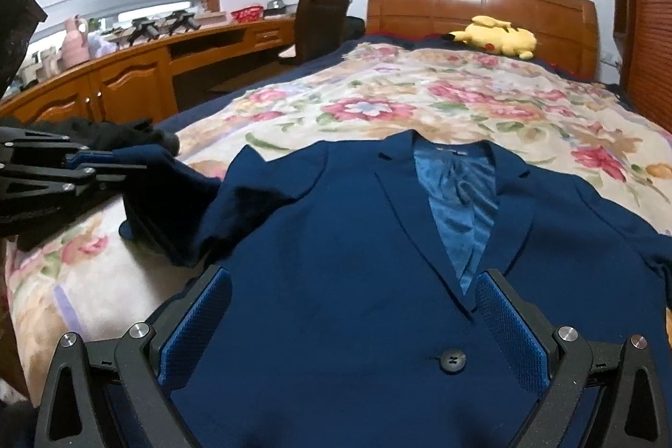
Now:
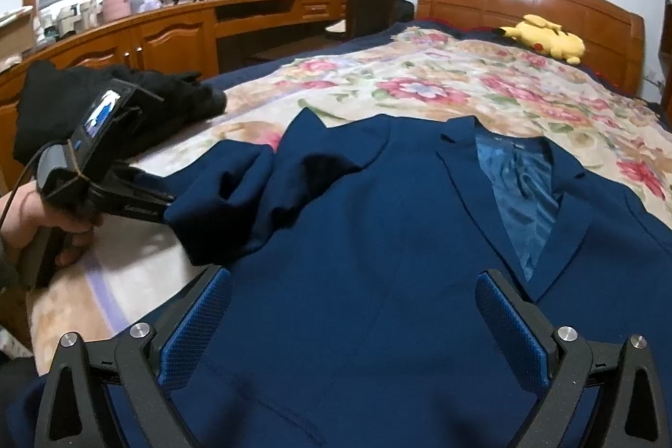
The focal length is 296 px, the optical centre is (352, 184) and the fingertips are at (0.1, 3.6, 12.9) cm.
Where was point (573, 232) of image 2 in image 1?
[513, 233]
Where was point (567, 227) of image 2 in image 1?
[506, 229]
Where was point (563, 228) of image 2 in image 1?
[501, 232]
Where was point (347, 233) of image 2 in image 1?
[279, 262]
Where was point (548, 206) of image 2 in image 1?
[488, 210]
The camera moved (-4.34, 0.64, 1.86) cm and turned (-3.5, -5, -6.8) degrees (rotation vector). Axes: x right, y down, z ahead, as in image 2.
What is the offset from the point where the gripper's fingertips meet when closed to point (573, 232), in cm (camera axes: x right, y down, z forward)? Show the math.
Match in image 1: (513, 233)
Lens distortion: too large to triangulate
Depth ≈ 22.8 cm
Right of the camera ≈ 21.8 cm
Down from the camera ≈ 4.7 cm
From the fingertips = (right, down, depth) - fingertips = (21.8, 4.7, 22.8) - (0.1, 3.6, 12.9) = (21.7, 1.1, 9.9) cm
Would the fingertips close on that exact spot? no
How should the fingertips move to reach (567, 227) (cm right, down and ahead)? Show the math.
Match in image 1: (506, 229)
Lens distortion: too large to triangulate
Depth ≈ 23.3 cm
Right of the camera ≈ 21.3 cm
Down from the camera ≈ 4.3 cm
From the fingertips = (right, down, depth) - fingertips = (21.3, 4.3, 23.3) - (0.1, 3.6, 12.9) = (21.2, 0.7, 10.4) cm
Would the fingertips close on that exact spot? no
